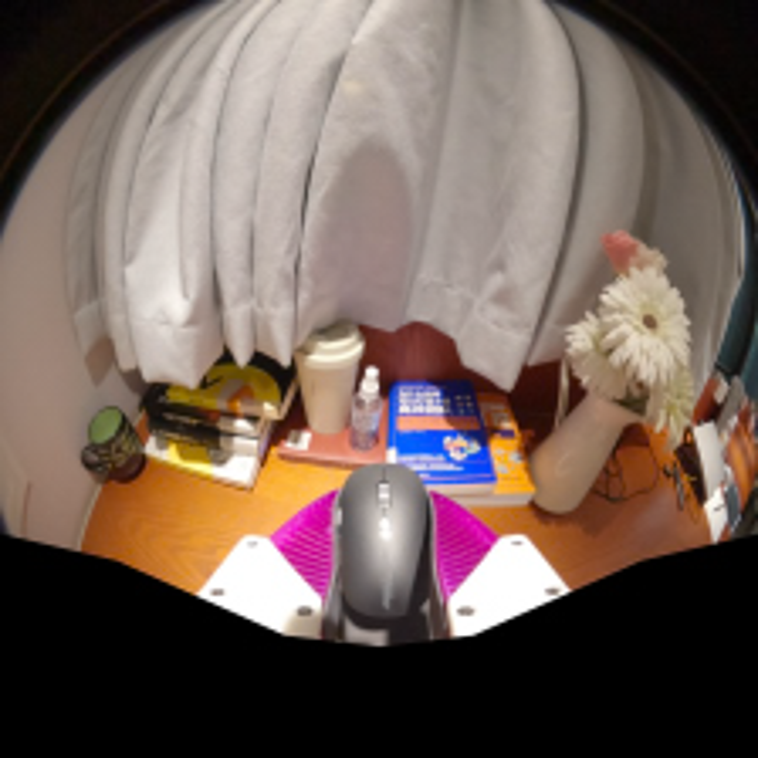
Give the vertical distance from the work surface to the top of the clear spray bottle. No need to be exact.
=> 15 cm
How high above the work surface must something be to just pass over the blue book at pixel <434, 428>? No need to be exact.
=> 6 cm
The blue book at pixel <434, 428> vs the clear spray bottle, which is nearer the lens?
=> The clear spray bottle
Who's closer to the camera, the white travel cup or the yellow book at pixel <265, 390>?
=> The white travel cup
